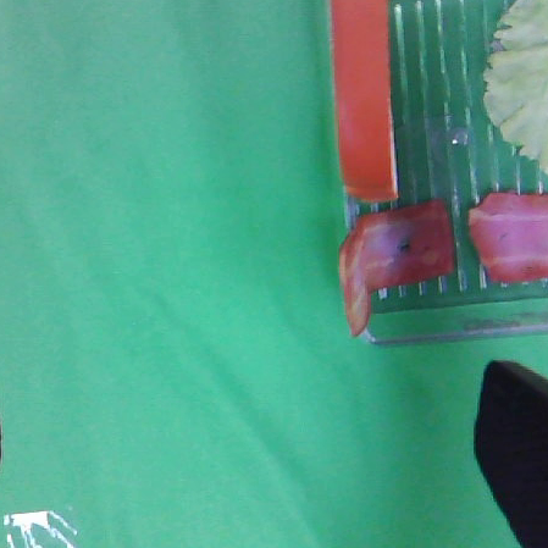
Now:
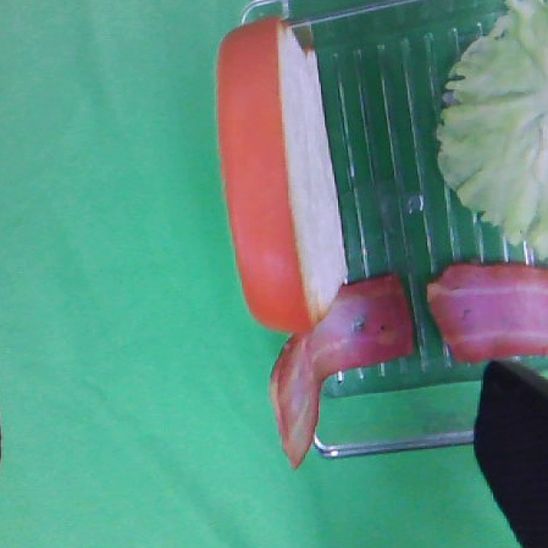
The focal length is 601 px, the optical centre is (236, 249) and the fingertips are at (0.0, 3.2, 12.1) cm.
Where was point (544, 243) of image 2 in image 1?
out of view
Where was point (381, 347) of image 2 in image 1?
[424, 266]
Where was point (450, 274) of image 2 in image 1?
[490, 200]
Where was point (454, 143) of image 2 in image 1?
[499, 84]
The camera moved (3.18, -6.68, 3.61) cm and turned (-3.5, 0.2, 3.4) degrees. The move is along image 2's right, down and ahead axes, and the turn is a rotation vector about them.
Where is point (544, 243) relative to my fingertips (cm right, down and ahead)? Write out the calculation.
Same point in image 1: out of view, so can't triangulate
Depth by eye ≈ 27.5 cm
Right of the camera = (x − centre x) × depth / focal length = (544 − 236) × 27.5 / 601 = 14.1 cm
Down from the camera = (y − centre y) × depth / focal length = (243 − 249) × 27.5 / 601 = -0.3 cm
From the fingertips = (right, down, depth) − fingertips = (14.1, -0.3, 27.5) − (0.0, 3.2, 12.1) = (14.1, -3.5, 15.4) cm
Between the fingers? no
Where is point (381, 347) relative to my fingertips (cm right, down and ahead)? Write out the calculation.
Same point in image 1: (424, 266)
Lens distortion: small
Corrected for the turn = (424, 266) rotated by (3.5, -0.2, -3.4) degrees = (421, 218)
Shift in y = 218 − 347 = -129 px
Pixels from centre = 218 − 249 = -31 px
Depth = (focal length × move down − pixels from centre × move ahead) / shift = (601 × (-6.68) − (-31) × 3.61) / (-129) = (-4014.68 − (-111.91)) / (-129) = -3902.77 / (-129) = 30.3 cm
Right of the camera = (x − centre x) × depth / focal length = (381 − 236) × 30.3 / 601 = 7.3 cm
Down from the camera = (y − centre y) × depth / focal length = (347 − 249) × 30.3 / 601 = 4.9 cm
From the fingertips = (right, down, depth) − fingertips = (7.3, 4.9, 30.3) − (0.0, 3.2, 12.1) = (7.3, 1.7, 18.2) cm
Between the fingers? no
